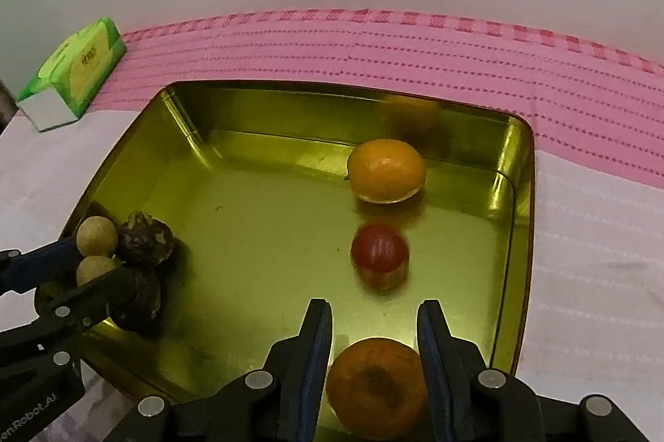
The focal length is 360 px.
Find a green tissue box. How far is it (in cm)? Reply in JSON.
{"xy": [85, 58], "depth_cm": 28.7}
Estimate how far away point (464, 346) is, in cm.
9.2
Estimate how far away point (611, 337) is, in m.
0.15
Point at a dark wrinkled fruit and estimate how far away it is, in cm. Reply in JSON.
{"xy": [147, 241], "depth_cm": 17.0}
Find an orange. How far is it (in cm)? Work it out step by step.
Pixel: (386, 170)
Edge pixels: (347, 174), (425, 167)
Size in the image = √((425 − 347)² + (174 − 167)²) = 78 px
Physical size ≈ 4.0 cm
Depth = focal length × physical size / size in the image = 360 × 4.0 / 78 = 18.5 cm
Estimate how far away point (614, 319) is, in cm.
15.3
